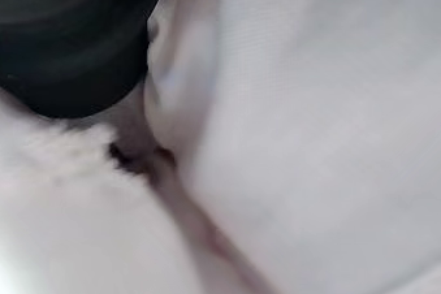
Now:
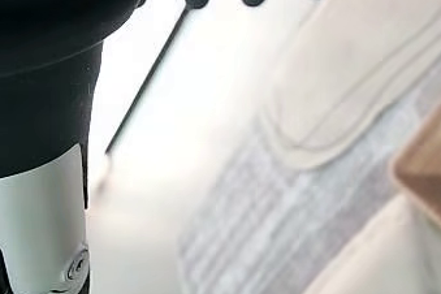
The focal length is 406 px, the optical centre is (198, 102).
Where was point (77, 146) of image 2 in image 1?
on the gripper
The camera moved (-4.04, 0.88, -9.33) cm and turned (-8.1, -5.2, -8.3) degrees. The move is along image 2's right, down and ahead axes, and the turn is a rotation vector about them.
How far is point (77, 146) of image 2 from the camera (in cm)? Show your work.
In image 1: it moves with the camera, so can't triangulate
Depth by eye ~ 6.9 cm
